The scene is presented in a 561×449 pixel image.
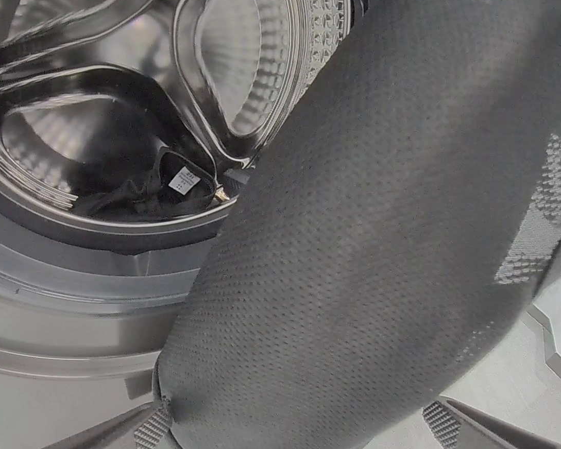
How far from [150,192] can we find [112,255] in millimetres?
87

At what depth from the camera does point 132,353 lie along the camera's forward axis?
0.173 m

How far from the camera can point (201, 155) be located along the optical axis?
17.14 inches

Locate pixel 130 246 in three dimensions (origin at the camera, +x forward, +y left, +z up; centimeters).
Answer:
(19.0, 11.5, -1.4)

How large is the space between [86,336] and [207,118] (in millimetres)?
354

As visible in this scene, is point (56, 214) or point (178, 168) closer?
point (56, 214)

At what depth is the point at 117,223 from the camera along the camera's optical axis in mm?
196

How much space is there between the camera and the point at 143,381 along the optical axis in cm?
19.0

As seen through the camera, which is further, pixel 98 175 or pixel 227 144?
pixel 227 144

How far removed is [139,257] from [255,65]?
36.5cm

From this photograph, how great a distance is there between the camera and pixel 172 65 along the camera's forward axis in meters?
0.332

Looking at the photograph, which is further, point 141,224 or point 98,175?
point 98,175

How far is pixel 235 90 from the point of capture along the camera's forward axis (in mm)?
416

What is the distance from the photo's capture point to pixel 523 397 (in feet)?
2.074

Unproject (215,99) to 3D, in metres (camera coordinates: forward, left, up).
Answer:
(0.400, 0.100, 0.197)

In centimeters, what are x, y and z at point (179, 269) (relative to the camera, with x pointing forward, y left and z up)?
(17.9, 7.1, -3.0)

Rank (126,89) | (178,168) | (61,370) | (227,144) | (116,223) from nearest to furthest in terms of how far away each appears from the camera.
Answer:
(61,370) → (116,223) → (178,168) → (126,89) → (227,144)

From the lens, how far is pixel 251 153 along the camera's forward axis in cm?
48.7

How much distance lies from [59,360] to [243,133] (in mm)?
421

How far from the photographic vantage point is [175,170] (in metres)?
0.250

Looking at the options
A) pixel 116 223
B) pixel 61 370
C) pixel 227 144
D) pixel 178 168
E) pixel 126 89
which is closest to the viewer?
pixel 61 370

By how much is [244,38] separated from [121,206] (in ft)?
1.041

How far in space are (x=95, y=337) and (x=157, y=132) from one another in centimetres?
32.1
